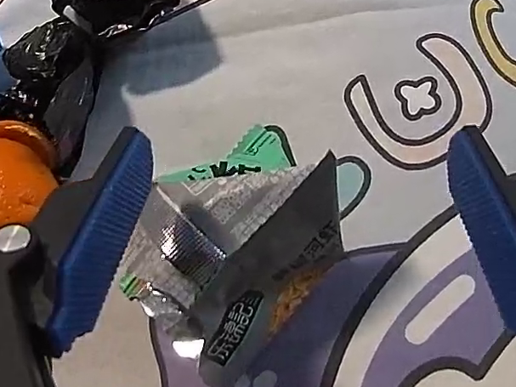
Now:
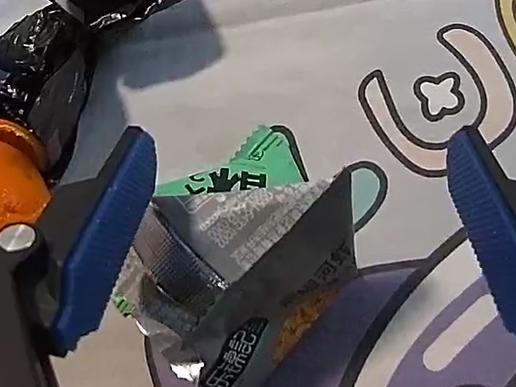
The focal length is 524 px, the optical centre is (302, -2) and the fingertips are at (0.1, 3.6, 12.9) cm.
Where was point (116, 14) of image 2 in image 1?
[123, 25]
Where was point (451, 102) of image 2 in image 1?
[429, 103]
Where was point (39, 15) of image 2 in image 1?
[48, 26]
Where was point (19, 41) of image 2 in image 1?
[30, 49]
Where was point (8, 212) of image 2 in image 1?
[23, 204]
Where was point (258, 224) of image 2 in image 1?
[254, 203]
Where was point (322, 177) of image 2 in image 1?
[309, 162]
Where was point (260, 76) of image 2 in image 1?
[255, 81]
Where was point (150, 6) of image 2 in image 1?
[153, 18]
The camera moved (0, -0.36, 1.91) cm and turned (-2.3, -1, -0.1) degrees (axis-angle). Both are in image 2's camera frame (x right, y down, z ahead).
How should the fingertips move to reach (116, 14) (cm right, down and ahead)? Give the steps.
Same point in image 1: (123, 25)
Lens distortion: small
Without the rotation = (123, 25) rotated by (2.3, 1, 0.1) degrees = (133, 4)
Shift in x = 133 - 116 = 17 px
Pixels from centre = 133 - 302 = -169 px
Depth = (focal length * move right - pixels from centre * move ahead) / shift = (524 * 0 - (-169) * 1.91) / 17 = (0 - (-322.79)) / 17 = 322.79 / 17 = 19.0 cm
Right of the camera ≈ -7.0 cm
Down from the camera ≈ 0.6 cm
Offset = (right, down, depth) - fingertips = (-7.0, 0.6, 19.0) - (0.1, 3.6, 12.9) = (-7.1, -3.0, 6.1) cm
Between the fingers? no
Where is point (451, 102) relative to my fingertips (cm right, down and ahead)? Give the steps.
Same point in image 1: (429, 103)
Lens distortion: small
Without the rotation = (429, 103) rotated by (2.3, 1, 0.1) degrees = (438, 82)
Shift in y = 82 - 102 = -20 px
Pixels from centre = 82 - (-2) = 84 px
Depth = (focal length * move down - pixels from centre * move ahead) / shift = (524 * (-0.36) - 84 * 1.91) / (-20) = (-188.64 - 160.44) / (-20) = -349.08 / (-20) = 17.5 cm
Right of the camera ≈ 5.2 cm
Down from the camera ≈ 3.6 cm
Offset = (right, down, depth) - fingertips = (5.2, 3.6, 17.5) - (0.1, 3.6, 12.9) = (5.1, 0.0, 4.6) cm
Between the fingers? no
